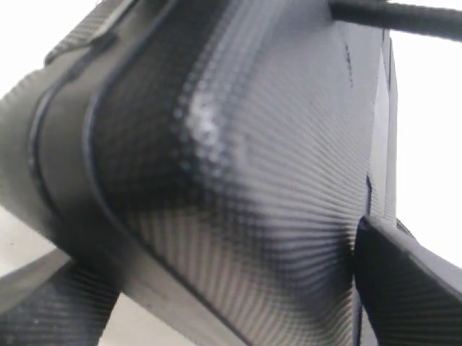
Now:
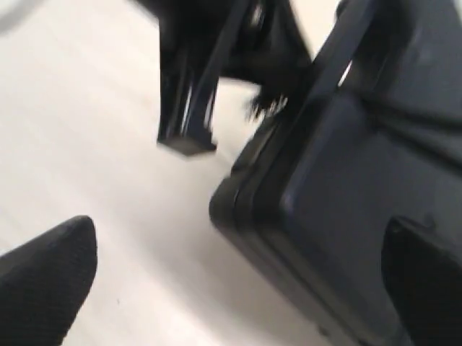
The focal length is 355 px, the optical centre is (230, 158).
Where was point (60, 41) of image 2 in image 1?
out of view
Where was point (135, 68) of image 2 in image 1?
out of view
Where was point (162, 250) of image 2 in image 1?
out of view
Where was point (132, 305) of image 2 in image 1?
out of view
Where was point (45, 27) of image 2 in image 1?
out of view
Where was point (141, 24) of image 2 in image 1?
out of view
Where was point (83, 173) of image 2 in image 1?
out of view
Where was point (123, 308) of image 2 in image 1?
out of view
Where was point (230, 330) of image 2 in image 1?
out of view
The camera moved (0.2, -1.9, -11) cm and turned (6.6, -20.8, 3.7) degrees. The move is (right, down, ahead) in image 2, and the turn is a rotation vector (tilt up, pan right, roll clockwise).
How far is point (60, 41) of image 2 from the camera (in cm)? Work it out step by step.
Match in image 1: out of view, so can't triangulate
Estimated depth ≈ 43.4 cm
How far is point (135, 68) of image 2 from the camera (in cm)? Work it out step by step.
Match in image 1: out of view, so can't triangulate
Estimated depth ≈ 42.8 cm
